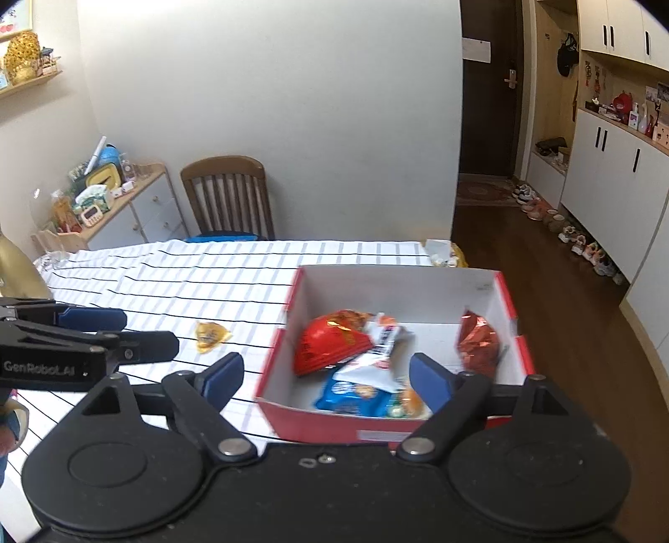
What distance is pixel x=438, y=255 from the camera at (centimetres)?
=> The camera is 121.9cm from pixel x=438, y=255.
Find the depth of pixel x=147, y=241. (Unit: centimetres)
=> Maybe 108.2cm.
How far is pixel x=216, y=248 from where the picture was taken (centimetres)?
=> Approximately 64.9cm.
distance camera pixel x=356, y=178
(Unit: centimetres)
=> Approximately 117.6cm.
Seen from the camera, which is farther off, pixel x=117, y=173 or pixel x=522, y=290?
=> Probably pixel x=522, y=290.
